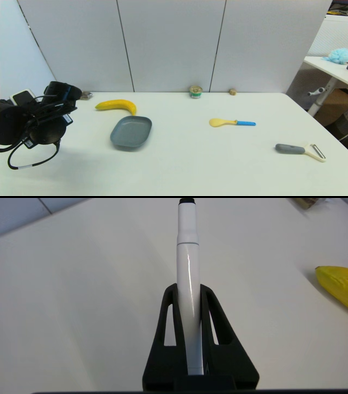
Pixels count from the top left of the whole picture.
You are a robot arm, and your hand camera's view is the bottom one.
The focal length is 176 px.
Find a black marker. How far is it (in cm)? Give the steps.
Pixel: (188, 280)
Edge pixels: (177, 286), (200, 285)
Apparent size = sqrt((200 - 177)^2 + (286 - 285)^2) = 23 px
True size ≈ 1.5 cm
Depth = focal length * true size / apparent size = 176 * 1.5 / 23 = 11.5 cm
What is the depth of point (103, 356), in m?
0.194
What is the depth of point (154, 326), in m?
0.208
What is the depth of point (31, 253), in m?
0.228
